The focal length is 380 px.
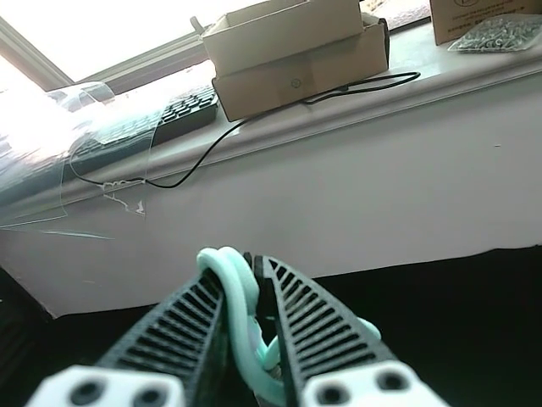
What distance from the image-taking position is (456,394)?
1.253ft

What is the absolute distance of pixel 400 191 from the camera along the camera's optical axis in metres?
0.457

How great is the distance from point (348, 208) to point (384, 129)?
11.5 centimetres

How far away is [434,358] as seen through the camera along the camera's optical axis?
419 millimetres

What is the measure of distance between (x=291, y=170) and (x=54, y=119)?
418 millimetres

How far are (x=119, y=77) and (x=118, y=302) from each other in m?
0.475

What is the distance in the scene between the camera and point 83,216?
1.783ft

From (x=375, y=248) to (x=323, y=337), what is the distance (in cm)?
44.1

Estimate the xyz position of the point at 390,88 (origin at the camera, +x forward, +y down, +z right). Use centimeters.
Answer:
(37.8, -11.4, 10.9)

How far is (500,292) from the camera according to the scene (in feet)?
1.475

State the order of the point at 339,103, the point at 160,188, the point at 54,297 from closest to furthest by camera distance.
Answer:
the point at 339,103
the point at 160,188
the point at 54,297

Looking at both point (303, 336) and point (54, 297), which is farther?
point (54, 297)

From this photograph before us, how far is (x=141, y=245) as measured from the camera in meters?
0.579

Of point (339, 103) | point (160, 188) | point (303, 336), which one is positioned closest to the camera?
point (303, 336)

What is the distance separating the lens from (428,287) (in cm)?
49.1

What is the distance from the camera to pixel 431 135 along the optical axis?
16.10 inches

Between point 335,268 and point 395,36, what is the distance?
321 mm

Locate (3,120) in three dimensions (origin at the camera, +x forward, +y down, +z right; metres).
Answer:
(0.684, -0.149, -0.496)

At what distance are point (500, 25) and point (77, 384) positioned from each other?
1.495 ft

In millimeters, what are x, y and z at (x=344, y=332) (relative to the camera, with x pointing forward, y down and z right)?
(95, 32, 16)

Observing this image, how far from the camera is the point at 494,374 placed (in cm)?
38.3

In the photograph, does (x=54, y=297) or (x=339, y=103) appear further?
(x=54, y=297)
